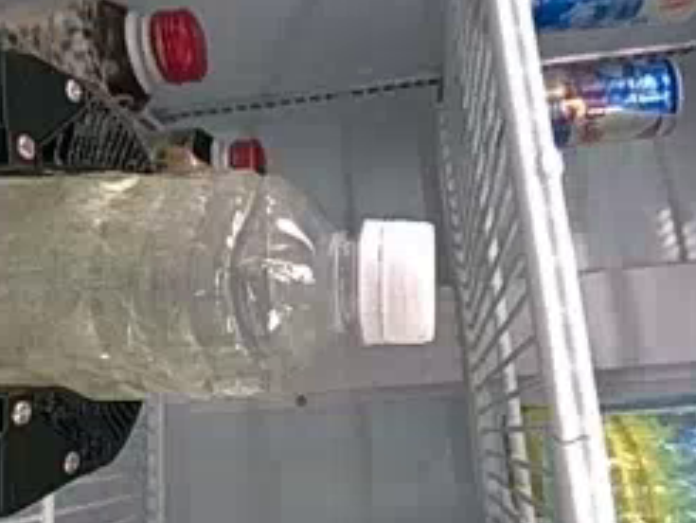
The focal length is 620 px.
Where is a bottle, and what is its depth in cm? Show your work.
Location: (117, 285)
Endpoints: (133, 177), (133, 396)
Apparent size = 396 - 177 = 219 px
Actual size: about 5.3 cm
Distance = focal length * actual size / apparent size = 620 * 5.3 / 219 = 15.0 cm
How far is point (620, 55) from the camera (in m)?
0.54
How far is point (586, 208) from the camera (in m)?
0.57
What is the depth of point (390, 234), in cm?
15.4
